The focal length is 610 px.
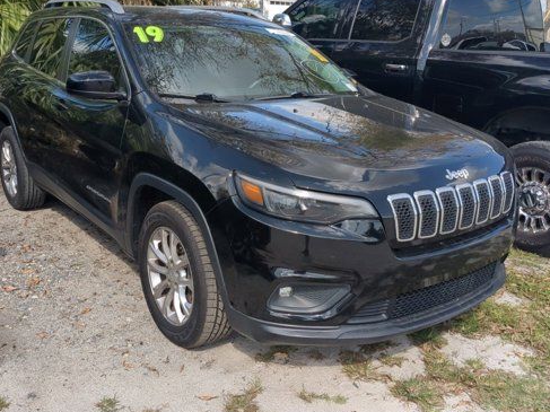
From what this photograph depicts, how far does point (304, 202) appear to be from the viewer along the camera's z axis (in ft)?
8.62

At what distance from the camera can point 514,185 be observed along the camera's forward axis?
3.32m

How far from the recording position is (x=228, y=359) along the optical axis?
325 centimetres

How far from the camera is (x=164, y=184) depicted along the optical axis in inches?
122

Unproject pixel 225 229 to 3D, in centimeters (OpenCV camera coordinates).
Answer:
(-22, 11, 274)

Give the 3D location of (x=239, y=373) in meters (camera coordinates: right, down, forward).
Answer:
(-0.18, 0.85, 3.14)

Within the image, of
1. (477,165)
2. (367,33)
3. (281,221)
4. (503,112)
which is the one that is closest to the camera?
(281,221)

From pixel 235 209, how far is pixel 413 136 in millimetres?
1138

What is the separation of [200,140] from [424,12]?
121 inches

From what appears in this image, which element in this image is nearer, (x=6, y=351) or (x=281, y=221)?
(x=281, y=221)

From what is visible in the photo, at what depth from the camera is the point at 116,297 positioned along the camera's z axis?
12.7 ft

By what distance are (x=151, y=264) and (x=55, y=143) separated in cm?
154

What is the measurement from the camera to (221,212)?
2743 millimetres

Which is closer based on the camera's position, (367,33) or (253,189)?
(253,189)

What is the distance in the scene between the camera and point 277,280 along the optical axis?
104 inches

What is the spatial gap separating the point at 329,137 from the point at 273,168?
0.52 metres

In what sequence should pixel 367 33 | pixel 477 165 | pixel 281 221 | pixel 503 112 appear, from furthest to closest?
1. pixel 367 33
2. pixel 503 112
3. pixel 477 165
4. pixel 281 221

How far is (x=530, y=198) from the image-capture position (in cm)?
461

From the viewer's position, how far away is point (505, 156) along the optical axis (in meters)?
3.40

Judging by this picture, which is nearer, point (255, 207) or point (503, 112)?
point (255, 207)

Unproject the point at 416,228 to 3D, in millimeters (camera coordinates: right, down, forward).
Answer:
(631, 100, 2733)

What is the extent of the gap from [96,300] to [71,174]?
0.91 metres

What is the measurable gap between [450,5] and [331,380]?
11.5 ft
